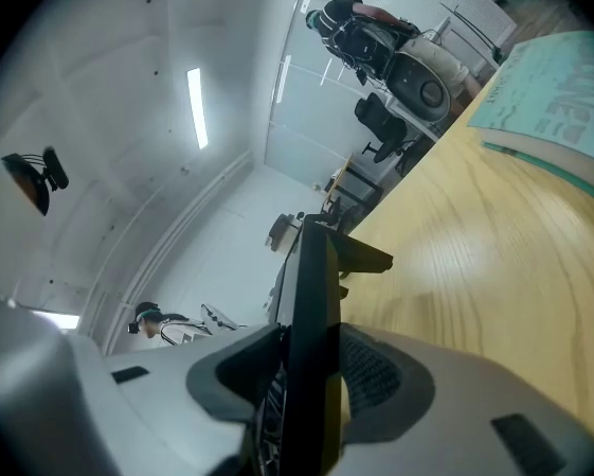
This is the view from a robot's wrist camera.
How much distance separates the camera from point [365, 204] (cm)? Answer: roughly 246.5 cm
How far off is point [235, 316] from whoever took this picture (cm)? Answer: roughly 259.4 cm
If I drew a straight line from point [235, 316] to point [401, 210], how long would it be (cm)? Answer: roughly 303.7 cm
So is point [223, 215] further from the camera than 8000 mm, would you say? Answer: no
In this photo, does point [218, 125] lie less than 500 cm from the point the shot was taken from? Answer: yes
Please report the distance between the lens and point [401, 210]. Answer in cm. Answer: roughly 25.5 cm
